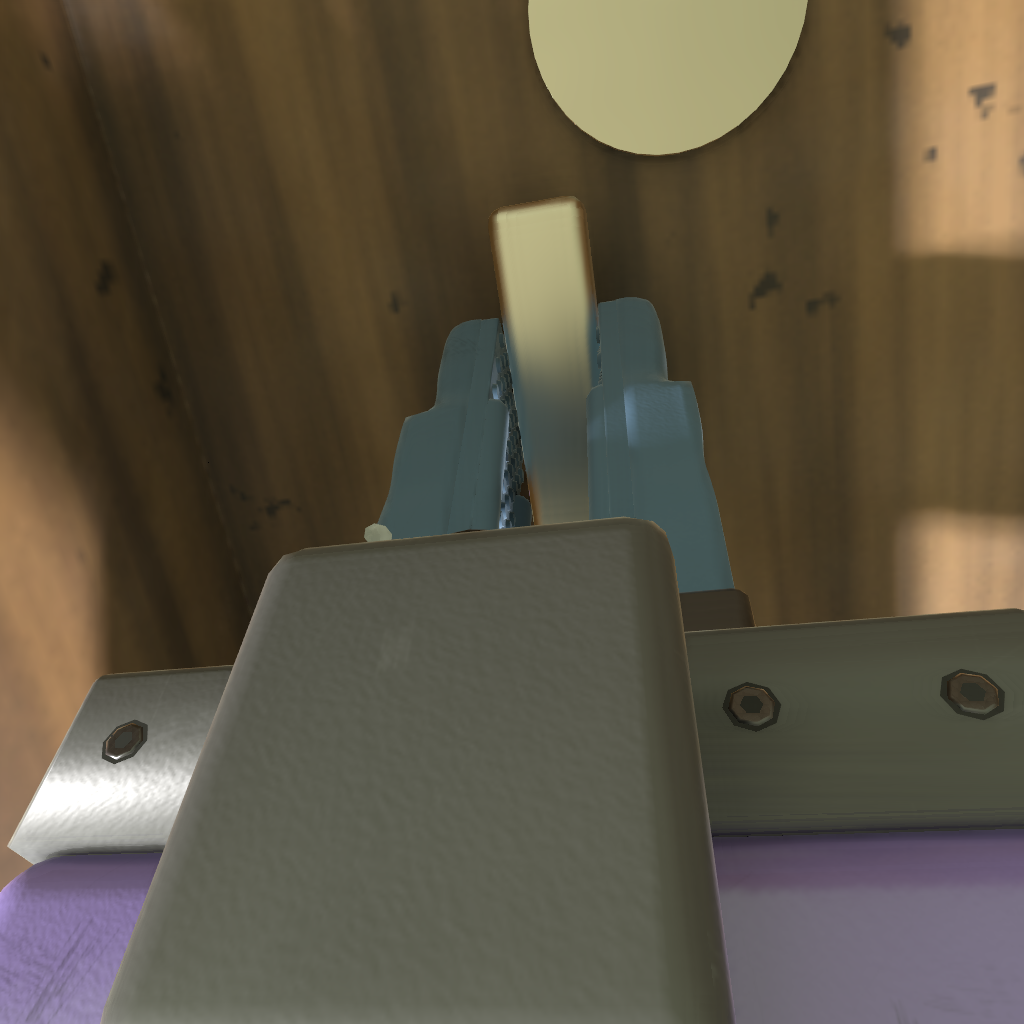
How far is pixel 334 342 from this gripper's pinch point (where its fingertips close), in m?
0.053

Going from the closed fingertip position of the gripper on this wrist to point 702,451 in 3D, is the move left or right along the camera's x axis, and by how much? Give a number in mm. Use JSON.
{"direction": "right", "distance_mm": 17}

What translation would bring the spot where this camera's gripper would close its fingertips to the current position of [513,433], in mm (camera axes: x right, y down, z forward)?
(-9, 13, -5)

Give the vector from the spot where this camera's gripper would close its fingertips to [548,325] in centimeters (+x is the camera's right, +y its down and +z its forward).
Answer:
(-0.3, -0.6, -1.1)

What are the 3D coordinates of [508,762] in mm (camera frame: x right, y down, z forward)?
(0, 14, 44)

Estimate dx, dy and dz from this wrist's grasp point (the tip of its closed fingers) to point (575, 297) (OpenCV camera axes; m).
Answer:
(0.002, -0.011, -0.013)

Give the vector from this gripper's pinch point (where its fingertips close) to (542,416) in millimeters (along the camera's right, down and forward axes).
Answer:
(-3, 10, -5)

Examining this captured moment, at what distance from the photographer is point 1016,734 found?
2.40 inches

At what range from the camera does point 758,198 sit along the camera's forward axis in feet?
0.498

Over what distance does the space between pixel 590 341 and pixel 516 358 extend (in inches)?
0.57

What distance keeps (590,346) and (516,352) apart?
0.046 ft

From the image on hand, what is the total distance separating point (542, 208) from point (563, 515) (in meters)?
0.058

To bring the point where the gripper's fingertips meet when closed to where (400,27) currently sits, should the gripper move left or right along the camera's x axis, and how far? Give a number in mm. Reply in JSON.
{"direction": "left", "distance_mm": 31}

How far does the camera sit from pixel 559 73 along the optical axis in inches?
5.75

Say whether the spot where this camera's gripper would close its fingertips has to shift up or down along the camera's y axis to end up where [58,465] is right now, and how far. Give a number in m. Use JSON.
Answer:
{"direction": "down", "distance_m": 0.020}

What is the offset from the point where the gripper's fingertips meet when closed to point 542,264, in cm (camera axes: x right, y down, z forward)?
(-0.4, -1.7, -1.4)

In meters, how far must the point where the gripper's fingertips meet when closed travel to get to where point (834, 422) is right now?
0.061

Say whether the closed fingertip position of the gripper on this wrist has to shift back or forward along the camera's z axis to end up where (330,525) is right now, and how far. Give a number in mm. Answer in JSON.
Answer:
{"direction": "forward", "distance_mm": 33}

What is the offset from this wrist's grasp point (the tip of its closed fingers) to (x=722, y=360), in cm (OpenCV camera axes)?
(3.5, -0.3, 0.8)

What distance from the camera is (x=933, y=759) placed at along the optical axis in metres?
0.061
